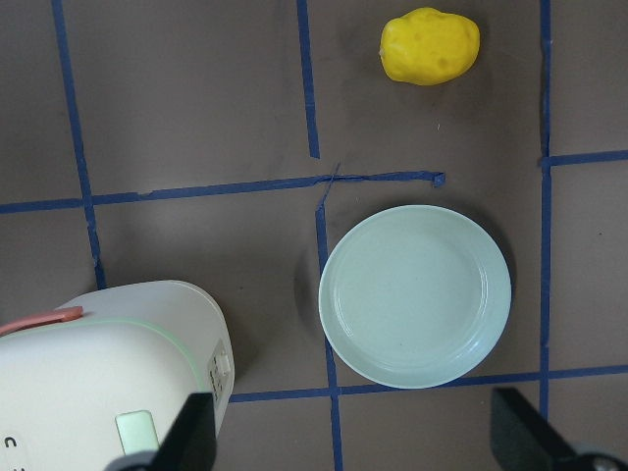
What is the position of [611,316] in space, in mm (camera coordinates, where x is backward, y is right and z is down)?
(-497, 322, 93)

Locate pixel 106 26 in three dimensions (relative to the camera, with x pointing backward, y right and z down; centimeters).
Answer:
(-44.9, -21.2, -20.6)

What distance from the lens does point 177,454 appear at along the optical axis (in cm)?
11.0

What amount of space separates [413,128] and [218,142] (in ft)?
0.66

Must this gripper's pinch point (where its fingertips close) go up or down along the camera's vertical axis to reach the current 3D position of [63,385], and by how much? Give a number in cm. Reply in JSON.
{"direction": "down", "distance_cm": 4.7}

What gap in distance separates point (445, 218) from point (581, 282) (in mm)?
172

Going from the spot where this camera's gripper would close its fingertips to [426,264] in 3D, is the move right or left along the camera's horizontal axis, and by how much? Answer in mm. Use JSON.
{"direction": "right", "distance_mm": 102}

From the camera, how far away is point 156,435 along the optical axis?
0.33 metres

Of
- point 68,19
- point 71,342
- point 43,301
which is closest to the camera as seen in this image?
point 71,342

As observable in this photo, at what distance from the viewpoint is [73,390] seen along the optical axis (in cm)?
31.8

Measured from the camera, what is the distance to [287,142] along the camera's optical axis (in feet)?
1.54

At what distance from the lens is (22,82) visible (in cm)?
45.9

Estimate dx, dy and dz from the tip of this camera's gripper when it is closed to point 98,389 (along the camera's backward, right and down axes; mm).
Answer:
(-159, -167, 50)

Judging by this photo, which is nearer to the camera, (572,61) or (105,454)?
(105,454)

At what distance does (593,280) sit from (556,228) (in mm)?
73

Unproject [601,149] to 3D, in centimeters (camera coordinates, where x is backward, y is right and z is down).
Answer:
(-46.6, 29.1, -8.5)

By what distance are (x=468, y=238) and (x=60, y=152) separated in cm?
43.4

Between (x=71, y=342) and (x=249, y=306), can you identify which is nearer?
(x=71, y=342)

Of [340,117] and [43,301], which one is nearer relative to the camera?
[340,117]

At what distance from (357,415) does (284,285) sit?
0.18 m

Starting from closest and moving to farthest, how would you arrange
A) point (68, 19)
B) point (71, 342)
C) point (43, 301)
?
point (71, 342)
point (68, 19)
point (43, 301)

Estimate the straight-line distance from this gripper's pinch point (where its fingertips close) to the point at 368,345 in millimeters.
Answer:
343

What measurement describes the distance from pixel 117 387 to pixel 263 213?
224 mm

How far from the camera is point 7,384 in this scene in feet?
1.04

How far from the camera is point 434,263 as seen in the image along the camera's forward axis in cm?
48.1

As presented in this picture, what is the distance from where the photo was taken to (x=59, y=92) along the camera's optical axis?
46.1cm

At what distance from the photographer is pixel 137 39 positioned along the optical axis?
0.45m
